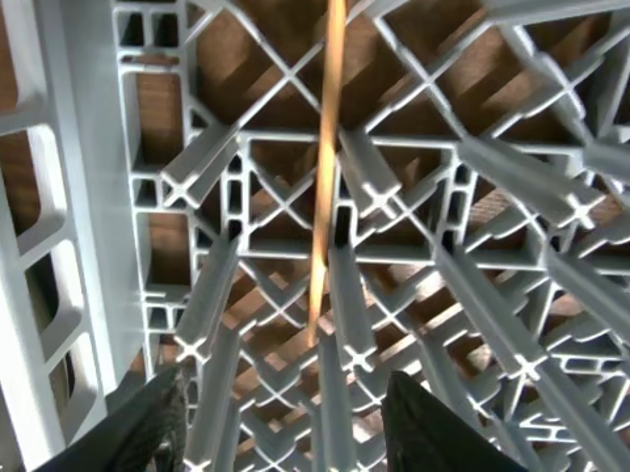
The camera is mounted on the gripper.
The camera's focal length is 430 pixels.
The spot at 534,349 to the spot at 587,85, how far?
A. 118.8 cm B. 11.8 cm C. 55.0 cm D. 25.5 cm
B. 11.8 cm
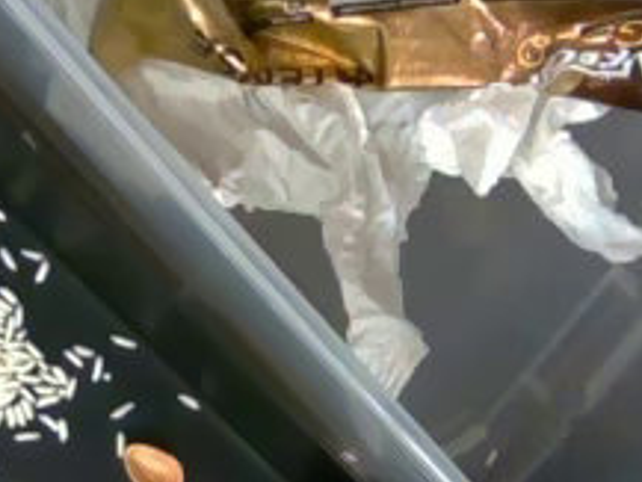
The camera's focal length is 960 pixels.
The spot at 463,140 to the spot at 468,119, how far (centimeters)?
0.8 cm
